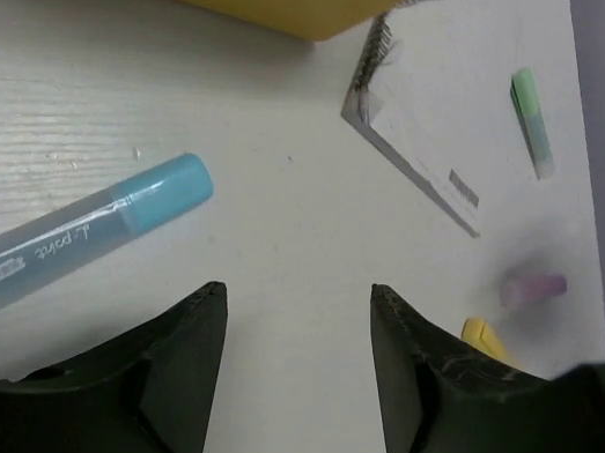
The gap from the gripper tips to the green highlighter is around 40.9 cm.
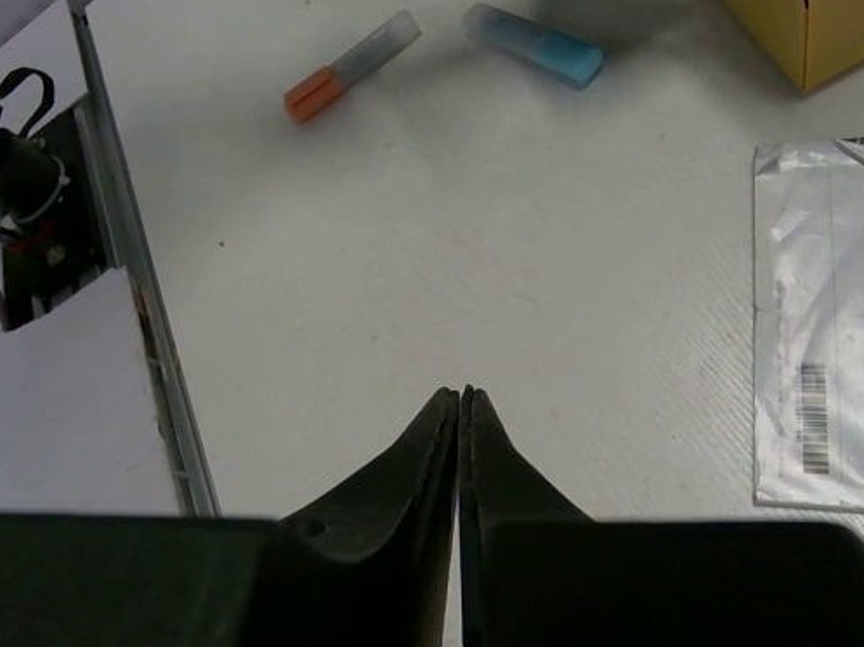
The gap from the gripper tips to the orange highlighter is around 42.6 cm.
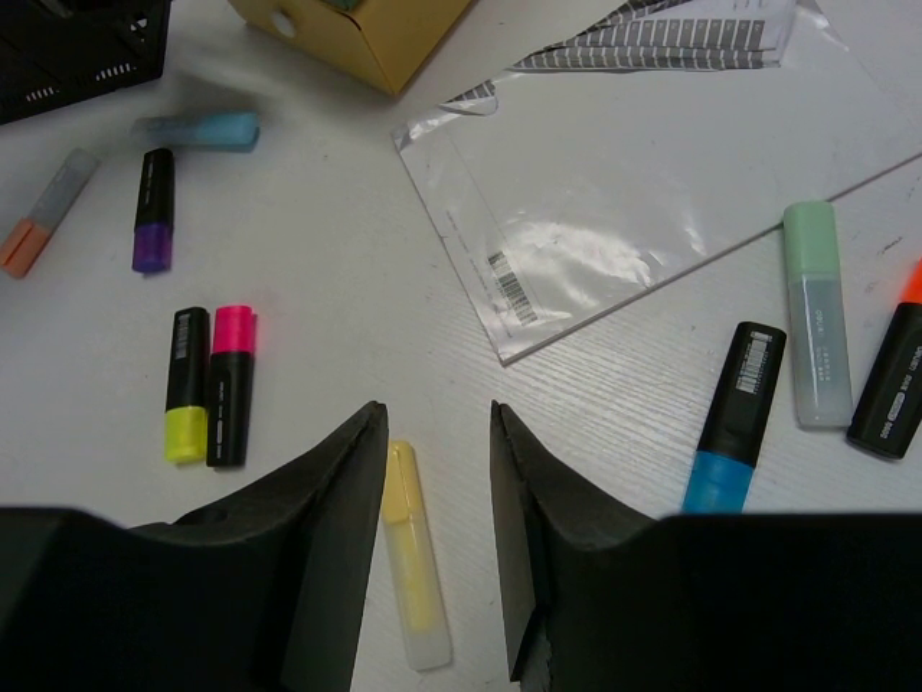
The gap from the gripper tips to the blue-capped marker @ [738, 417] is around 19.1 cm.
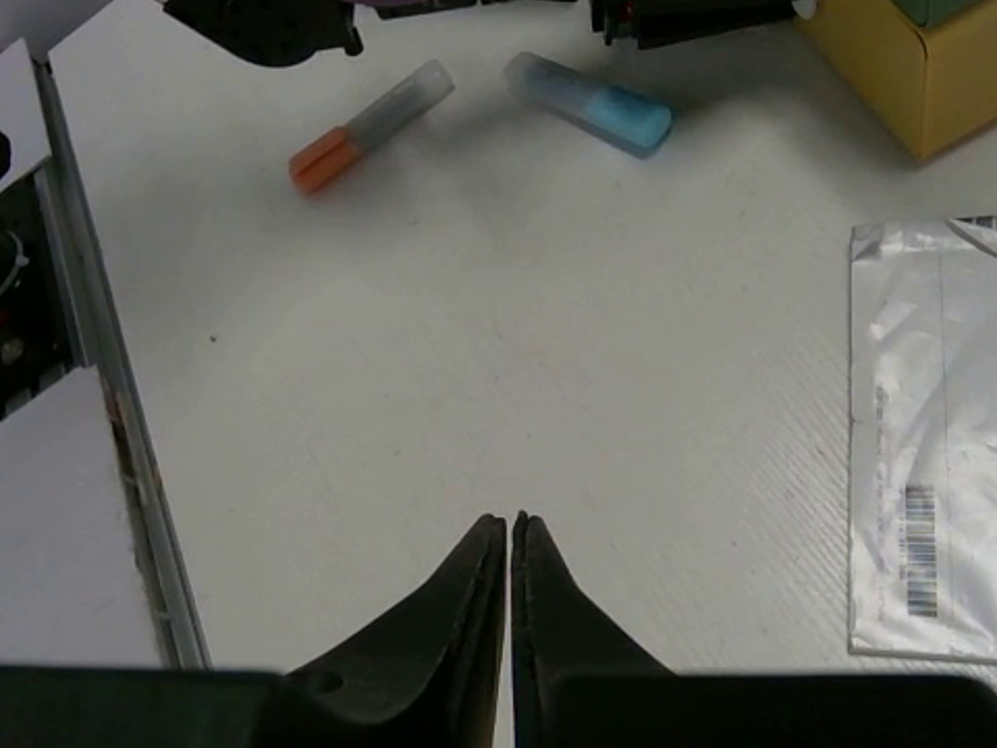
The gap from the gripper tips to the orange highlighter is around 42.3 cm.
